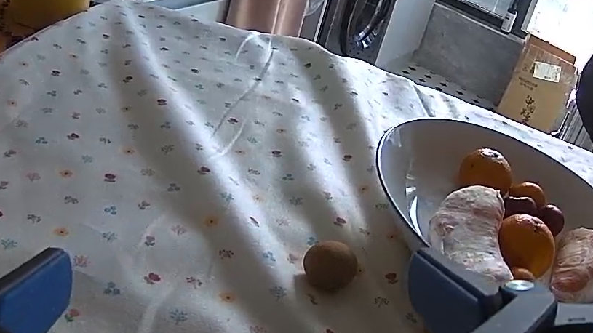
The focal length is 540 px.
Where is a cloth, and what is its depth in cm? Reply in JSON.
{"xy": [185, 153], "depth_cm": 33.2}
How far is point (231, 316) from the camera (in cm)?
24.0
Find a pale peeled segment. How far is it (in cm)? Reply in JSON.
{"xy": [464, 229], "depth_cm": 29.5}
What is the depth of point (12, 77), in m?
0.363
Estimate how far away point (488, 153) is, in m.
0.359
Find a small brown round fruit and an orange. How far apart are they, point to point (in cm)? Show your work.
Small brown round fruit: at (330, 265), depth: about 26.4 cm
Orange: at (524, 238), depth: about 28.4 cm
Gap in the image plane: about 12.2 cm
Depth gap = 28.4 - 26.4 = 2.0 cm
Straight-line distance = sqrt(gap in the image plane^2 + depth gap^2) = sqrt(12.2^2 + 2.0^2) = 12.4 cm
